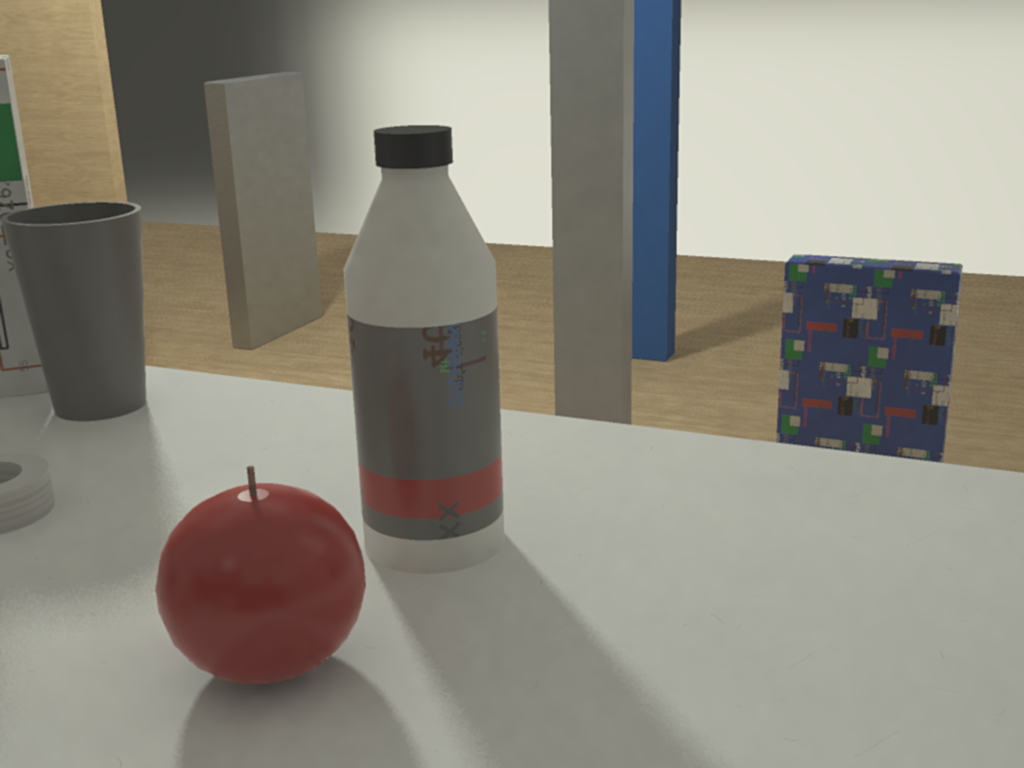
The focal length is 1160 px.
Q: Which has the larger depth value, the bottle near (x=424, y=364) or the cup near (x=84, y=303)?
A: The cup.
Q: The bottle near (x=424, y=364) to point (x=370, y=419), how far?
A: 1.4 in.
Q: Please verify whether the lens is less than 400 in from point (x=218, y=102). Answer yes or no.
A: Yes.
